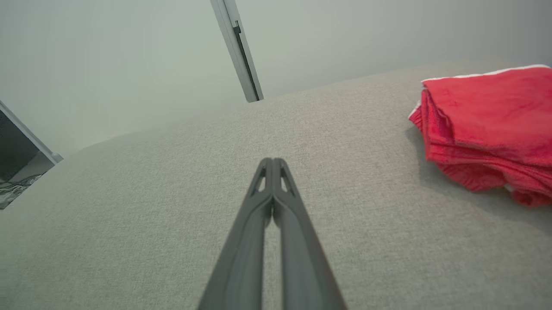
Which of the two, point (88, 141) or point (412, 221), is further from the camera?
point (88, 141)

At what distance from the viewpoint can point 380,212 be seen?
18.8cm

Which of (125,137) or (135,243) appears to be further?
(125,137)

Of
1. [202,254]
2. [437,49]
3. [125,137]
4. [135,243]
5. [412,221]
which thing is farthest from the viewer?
[437,49]

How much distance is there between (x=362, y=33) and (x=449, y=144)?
23.58 inches

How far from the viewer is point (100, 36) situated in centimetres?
66.4

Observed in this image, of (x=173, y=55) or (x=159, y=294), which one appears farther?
(x=173, y=55)

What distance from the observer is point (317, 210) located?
203mm

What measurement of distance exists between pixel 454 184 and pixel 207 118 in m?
0.426

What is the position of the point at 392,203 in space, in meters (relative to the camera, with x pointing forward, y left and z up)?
(0.191, -0.106, -0.047)

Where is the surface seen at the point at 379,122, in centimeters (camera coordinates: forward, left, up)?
(28.4, -13.9, 4.0)

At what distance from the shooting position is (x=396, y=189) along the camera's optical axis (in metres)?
0.200

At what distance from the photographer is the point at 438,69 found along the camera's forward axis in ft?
1.248

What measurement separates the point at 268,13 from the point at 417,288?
2.316ft

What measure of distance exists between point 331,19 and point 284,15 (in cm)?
14.0

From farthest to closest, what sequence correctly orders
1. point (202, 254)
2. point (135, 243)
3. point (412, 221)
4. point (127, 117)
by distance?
1. point (127, 117)
2. point (135, 243)
3. point (202, 254)
4. point (412, 221)

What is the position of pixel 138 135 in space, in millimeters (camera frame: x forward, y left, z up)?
(497, 328, 40)

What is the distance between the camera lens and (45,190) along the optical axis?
0.403 m

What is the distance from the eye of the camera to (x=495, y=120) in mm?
164

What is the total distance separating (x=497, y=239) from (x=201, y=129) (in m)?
0.426

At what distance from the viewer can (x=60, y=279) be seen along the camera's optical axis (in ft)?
0.712

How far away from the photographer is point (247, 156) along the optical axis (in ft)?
0.974

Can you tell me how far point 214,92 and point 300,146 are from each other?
0.590m
